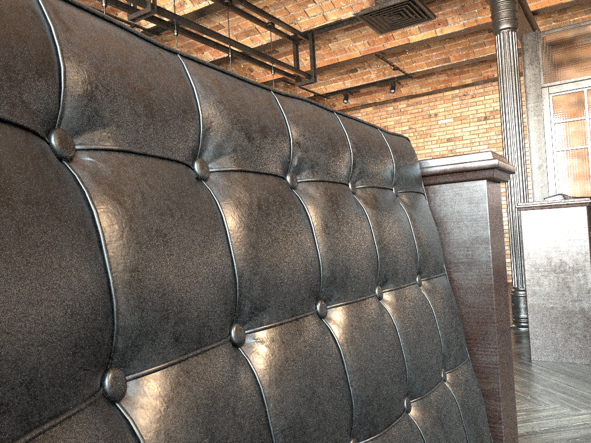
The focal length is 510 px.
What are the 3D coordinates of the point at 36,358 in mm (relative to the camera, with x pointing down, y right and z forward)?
(71, -135, 265)

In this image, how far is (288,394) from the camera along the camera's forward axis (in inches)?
20.5

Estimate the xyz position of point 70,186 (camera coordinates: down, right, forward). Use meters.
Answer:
(-0.02, -0.15, 0.35)

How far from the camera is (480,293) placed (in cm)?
108

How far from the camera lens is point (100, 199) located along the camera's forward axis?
1.22ft

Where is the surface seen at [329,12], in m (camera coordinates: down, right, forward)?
(-2.41, 0.39, 5.92)

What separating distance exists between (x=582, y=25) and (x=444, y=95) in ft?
13.6

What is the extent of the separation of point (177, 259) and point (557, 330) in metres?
3.84

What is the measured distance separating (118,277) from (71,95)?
5.5 inches

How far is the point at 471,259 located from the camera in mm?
1088

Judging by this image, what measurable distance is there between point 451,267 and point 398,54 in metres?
7.30

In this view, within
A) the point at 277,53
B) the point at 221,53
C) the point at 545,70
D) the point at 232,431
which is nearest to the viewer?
the point at 232,431

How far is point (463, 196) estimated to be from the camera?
3.60 ft

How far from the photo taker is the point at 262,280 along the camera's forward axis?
540mm

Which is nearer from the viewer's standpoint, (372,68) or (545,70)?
(545,70)

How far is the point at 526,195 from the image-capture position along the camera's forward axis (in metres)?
4.90

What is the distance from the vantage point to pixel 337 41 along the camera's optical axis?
7.07 metres

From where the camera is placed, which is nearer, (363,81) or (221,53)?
(221,53)

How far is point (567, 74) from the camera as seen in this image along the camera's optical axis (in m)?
5.44

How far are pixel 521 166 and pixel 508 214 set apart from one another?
472 mm

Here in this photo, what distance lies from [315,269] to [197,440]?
29 cm

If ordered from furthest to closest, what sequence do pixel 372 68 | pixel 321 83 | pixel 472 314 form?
1. pixel 321 83
2. pixel 372 68
3. pixel 472 314
